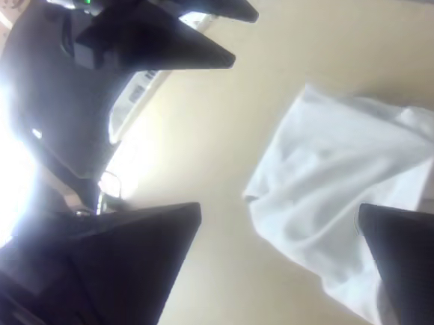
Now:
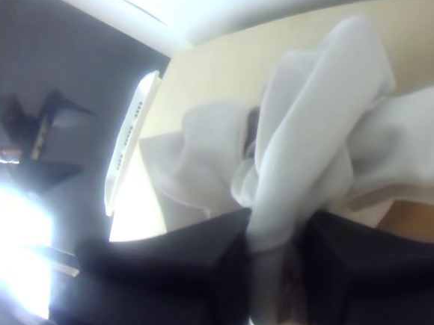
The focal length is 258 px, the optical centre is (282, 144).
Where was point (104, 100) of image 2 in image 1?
hidden
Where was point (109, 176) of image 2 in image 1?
[118, 104]
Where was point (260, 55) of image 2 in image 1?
[367, 24]
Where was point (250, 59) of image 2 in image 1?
[353, 23]
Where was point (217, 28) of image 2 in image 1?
out of view
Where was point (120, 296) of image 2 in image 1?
on the gripper
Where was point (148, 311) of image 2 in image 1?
on the gripper
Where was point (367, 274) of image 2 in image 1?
on the gripper
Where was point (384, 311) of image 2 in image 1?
on the gripper
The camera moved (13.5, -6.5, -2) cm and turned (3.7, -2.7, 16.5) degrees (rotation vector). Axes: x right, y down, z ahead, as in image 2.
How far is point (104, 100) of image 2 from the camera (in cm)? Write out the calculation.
In image 1: hidden, so can't triangulate
Estimated depth ≈ 140.0 cm
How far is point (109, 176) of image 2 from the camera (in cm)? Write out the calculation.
In image 1: (118, 104)
Lens distortion: too large to triangulate
Estimated depth ≈ 104.0 cm
